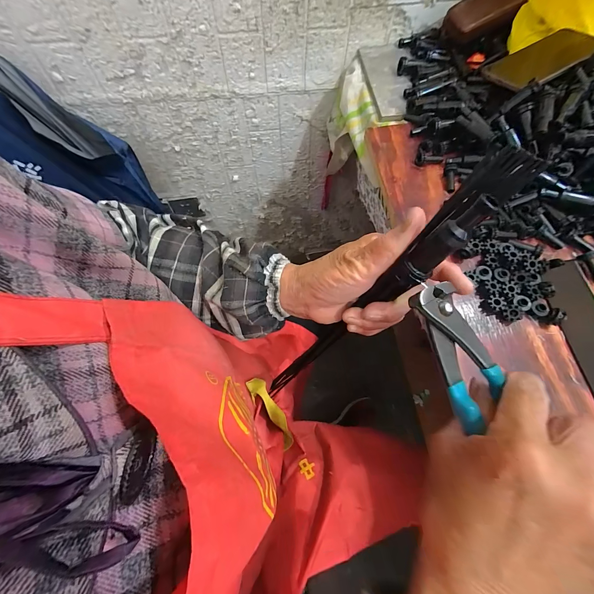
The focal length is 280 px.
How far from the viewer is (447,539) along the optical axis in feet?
0.463

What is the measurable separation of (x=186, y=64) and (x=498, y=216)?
0.598m

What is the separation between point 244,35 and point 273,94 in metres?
0.112

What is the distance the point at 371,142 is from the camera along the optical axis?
436 millimetres

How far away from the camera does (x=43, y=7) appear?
1.455 ft

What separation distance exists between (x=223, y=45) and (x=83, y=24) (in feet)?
0.730

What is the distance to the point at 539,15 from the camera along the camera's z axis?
17.51 inches

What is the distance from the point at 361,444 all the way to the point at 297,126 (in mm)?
689

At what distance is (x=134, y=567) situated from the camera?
13.8 cm

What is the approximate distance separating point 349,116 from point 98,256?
0.519 meters

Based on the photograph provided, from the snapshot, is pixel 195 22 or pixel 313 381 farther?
pixel 313 381

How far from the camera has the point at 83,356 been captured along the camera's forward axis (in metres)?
0.144

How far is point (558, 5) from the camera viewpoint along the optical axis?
1.396ft

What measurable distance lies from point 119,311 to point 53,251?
1.95 inches

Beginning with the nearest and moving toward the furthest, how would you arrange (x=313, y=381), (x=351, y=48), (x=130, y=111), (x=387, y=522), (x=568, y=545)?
(x=568, y=545), (x=387, y=522), (x=351, y=48), (x=130, y=111), (x=313, y=381)

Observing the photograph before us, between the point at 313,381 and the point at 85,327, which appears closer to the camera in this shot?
the point at 85,327

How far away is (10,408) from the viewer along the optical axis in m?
0.109

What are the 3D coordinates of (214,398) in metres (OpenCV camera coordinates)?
(-0.059, 0.072, 0.200)

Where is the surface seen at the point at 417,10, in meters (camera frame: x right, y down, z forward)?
(0.213, -0.505, 0.498)

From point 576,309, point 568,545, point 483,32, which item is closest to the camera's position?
point 568,545

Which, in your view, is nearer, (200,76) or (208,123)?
(200,76)

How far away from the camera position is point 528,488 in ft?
0.413

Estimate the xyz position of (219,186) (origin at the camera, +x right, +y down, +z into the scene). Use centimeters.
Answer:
(-22.5, -32.2, 82.1)
